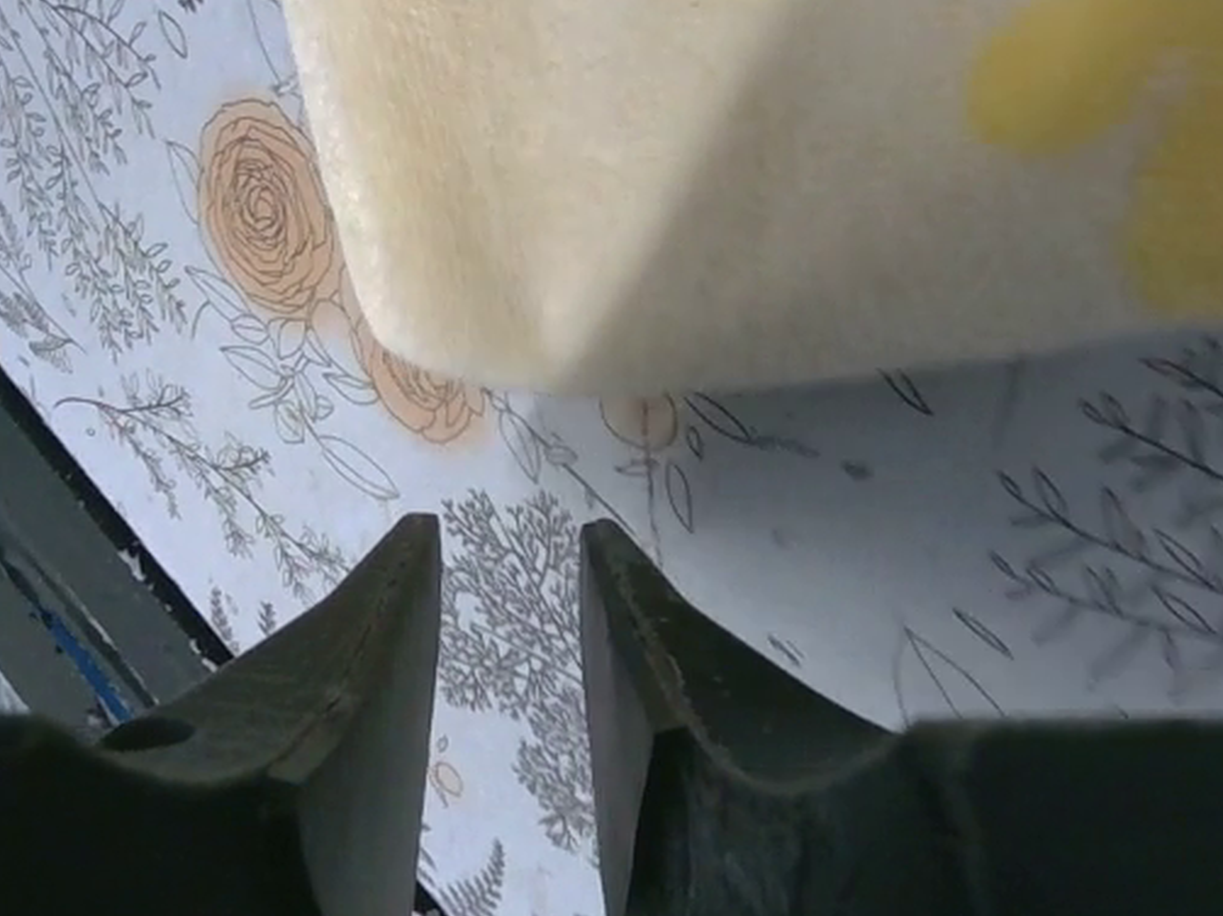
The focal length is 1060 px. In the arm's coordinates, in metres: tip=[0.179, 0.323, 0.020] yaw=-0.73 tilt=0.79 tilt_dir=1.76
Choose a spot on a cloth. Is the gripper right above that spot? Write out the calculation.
Cloth: at (810, 93)
Going straight down, the gripper lands at: (581, 485)
Error right in the image ≈ 0.033 m
Error up in the image ≈ 0.062 m
Image right, in the arm's axes = (cos(yaw), sin(yaw)) = (cos(-0.73), sin(-0.73)) = (0.745, -0.667)
Image up, in the arm's axes = (-sin(yaw), cos(yaw)) = (0.667, 0.745)
Move = error right × image right + error up × image up = 0.033 × (0.745, -0.667) + 0.062 × (0.667, 0.745) = (0.066, 0.024) m
Goal = tip + move = (0.179, 0.323) + (0.066, 0.024) = (0.245, 0.347) m
Distance to move = √(0.066² + 0.024²) = 0.070 m
Lined up (within 0.02 m)? 0.070 ≥ 0.02, so no
